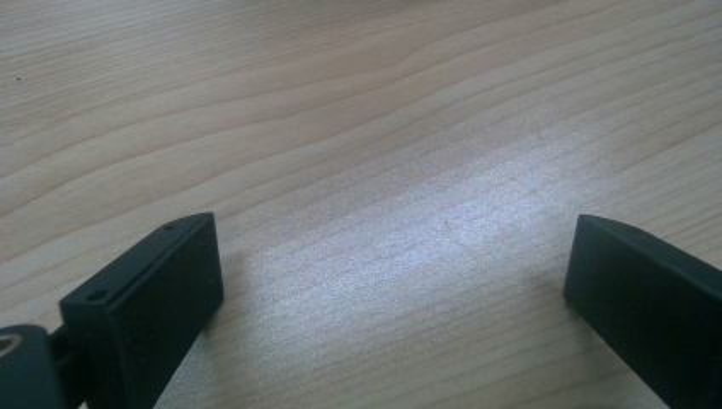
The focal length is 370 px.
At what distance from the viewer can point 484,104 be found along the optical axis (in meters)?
0.128

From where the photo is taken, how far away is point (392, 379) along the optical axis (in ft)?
0.294

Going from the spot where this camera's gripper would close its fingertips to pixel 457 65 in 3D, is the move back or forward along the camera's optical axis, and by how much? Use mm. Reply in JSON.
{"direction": "forward", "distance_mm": 23}

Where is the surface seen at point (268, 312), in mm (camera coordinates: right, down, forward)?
(-24, 28, 96)

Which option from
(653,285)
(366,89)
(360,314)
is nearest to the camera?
(653,285)

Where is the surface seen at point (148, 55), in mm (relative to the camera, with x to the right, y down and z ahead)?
(-81, -57, 139)

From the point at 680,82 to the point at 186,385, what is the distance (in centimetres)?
18.5

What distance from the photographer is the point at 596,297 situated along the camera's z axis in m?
0.078

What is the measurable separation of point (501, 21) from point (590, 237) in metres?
0.107

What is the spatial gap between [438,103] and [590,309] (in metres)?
0.079

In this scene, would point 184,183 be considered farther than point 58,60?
No

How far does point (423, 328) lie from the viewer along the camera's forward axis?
0.095 meters

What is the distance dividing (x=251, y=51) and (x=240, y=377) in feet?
0.370

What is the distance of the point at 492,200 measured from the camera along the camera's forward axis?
4.39 inches

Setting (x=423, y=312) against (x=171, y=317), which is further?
(x=423, y=312)

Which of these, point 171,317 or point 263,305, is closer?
point 171,317

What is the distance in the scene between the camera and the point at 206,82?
0.436 ft

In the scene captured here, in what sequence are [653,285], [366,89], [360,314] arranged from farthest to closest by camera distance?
1. [366,89]
2. [360,314]
3. [653,285]

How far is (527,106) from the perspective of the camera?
0.128 m

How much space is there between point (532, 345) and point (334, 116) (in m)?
0.090

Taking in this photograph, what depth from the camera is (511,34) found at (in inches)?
5.67

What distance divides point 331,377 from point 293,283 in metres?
0.026

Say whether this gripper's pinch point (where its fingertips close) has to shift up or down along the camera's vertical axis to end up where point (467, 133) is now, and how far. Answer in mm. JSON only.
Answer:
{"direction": "up", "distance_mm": 31}

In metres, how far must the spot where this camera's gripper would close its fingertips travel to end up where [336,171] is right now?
0.025

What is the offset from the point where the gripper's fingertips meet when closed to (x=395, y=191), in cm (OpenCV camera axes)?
(0.1, -1.1, -0.1)

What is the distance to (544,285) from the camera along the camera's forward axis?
10.0 cm

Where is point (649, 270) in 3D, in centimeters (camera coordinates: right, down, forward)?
(5.2, 1.2, 6.6)
